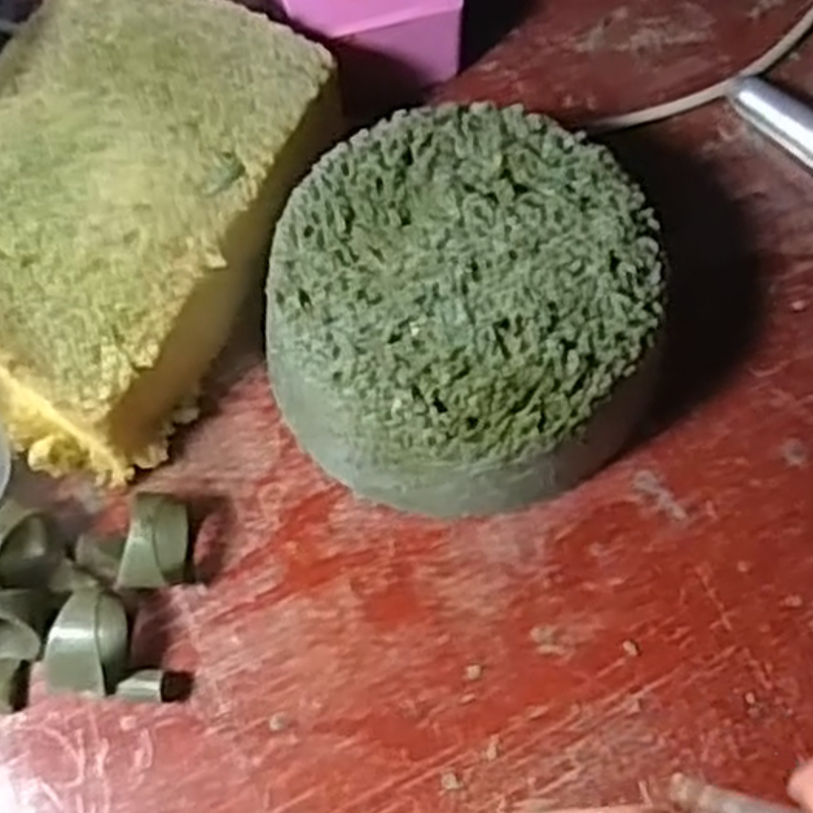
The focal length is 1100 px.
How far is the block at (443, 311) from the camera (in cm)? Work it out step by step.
Endpoints: (466, 103), (466, 518)
Actual size ~ 11.2 cm
Apparent size = 518 - 103 = 415 px
Depth = focal length * actual size / apparent size = 1100 * 11.2 / 415 = 29.7 cm
